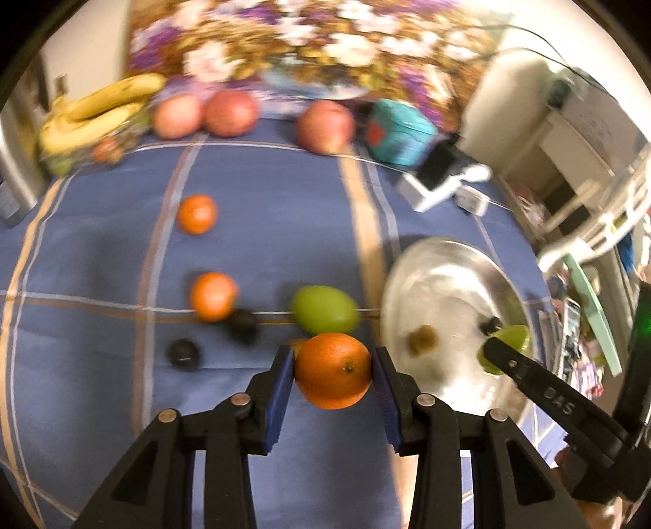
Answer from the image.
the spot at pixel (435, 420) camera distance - 67 mm
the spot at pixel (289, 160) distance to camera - 279 mm
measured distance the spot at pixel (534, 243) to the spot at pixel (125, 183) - 774 mm
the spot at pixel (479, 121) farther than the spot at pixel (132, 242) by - 220 mm
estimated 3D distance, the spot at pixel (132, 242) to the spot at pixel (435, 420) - 263 mm
